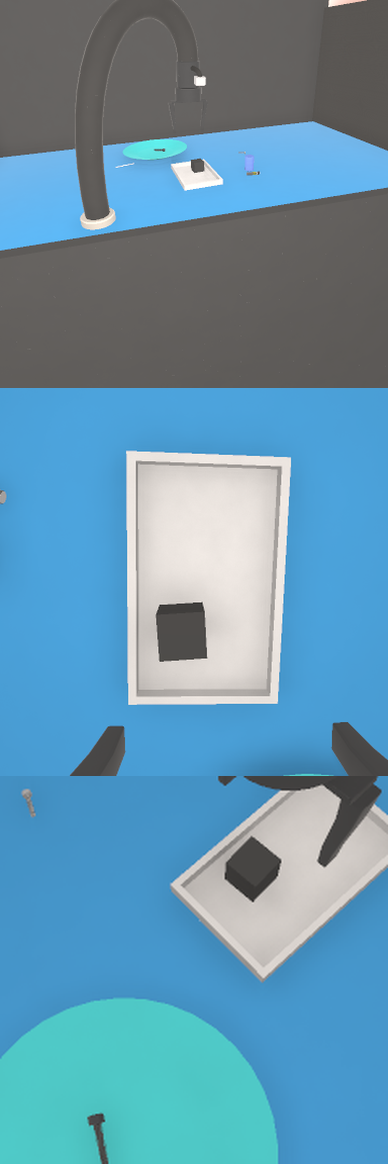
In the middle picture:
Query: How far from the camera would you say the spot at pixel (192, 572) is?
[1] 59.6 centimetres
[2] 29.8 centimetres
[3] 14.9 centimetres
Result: [2]
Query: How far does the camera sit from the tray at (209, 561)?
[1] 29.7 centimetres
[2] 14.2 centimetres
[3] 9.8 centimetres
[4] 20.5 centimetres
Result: [1]
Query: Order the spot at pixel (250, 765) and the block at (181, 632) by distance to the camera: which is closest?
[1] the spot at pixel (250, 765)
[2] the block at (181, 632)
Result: [2]
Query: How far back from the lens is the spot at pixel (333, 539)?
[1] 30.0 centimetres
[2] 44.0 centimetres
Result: [1]
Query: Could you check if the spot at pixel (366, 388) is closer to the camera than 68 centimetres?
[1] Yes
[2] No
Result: [1]
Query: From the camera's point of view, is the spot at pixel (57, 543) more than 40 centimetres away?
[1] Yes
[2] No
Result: [2]
